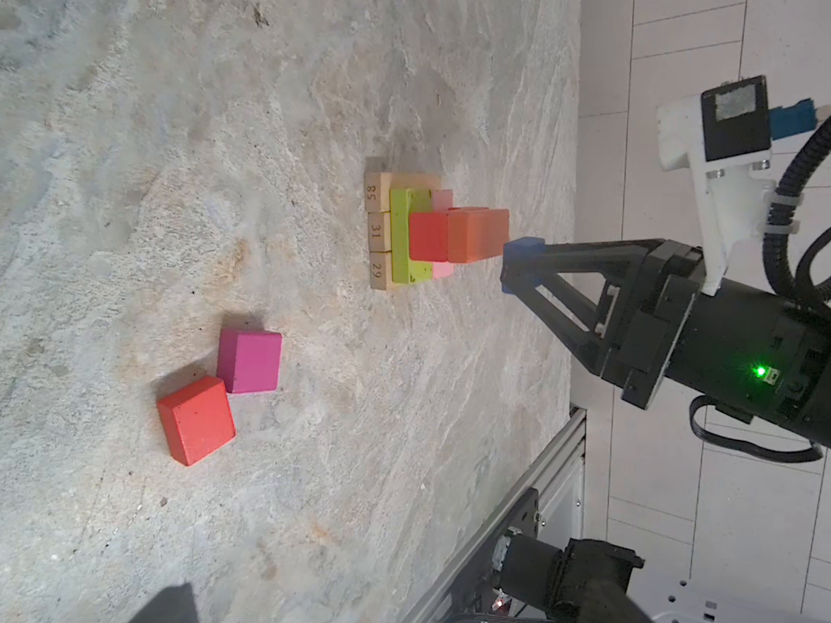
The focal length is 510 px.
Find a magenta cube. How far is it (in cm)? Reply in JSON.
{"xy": [248, 364], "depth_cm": 27.1}
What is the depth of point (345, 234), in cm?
34.2
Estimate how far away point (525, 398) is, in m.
0.630
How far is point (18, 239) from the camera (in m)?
0.197
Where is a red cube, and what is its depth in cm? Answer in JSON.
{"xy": [197, 421], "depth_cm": 25.0}
